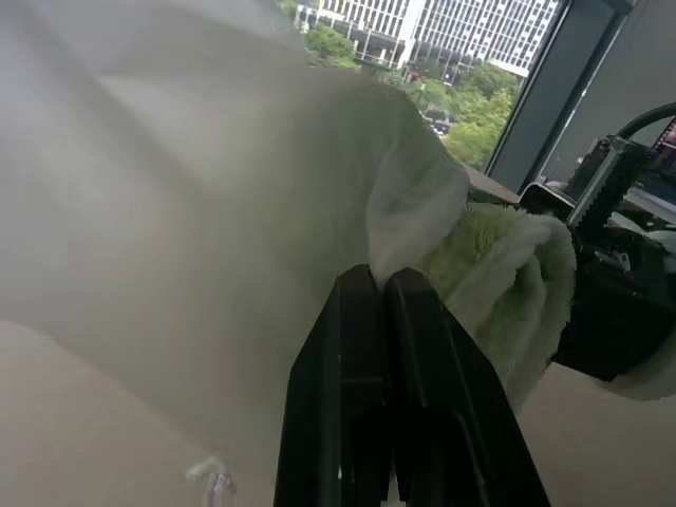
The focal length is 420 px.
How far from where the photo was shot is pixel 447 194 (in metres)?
0.104

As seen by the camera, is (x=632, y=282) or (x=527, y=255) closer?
(x=527, y=255)

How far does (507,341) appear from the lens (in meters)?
0.103

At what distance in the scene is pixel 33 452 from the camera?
16.5 cm

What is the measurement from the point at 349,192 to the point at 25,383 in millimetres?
173

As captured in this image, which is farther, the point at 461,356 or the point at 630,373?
the point at 630,373

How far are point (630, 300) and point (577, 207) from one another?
0.130 ft

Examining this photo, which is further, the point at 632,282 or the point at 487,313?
the point at 632,282

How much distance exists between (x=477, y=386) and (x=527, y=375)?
63mm

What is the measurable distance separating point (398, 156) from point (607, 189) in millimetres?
96

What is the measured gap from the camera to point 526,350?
0.106 meters

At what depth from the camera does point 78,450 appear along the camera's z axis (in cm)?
17.1

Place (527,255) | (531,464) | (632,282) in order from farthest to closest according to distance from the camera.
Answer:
(632,282)
(527,255)
(531,464)

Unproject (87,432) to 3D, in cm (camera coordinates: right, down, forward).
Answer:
(-10.7, 7.5, 17.8)

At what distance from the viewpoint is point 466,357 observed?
6.5cm

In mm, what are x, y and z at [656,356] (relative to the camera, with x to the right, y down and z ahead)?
(114, 35, 147)

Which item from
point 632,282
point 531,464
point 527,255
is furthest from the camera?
point 632,282

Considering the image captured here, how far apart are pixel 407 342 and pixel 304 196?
0.064 meters

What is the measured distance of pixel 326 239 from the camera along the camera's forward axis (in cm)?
11.4

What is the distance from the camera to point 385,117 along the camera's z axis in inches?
4.60

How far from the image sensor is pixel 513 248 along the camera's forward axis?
0.098 m

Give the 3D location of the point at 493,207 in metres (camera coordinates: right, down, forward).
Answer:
(0.040, -0.013, 0.105)
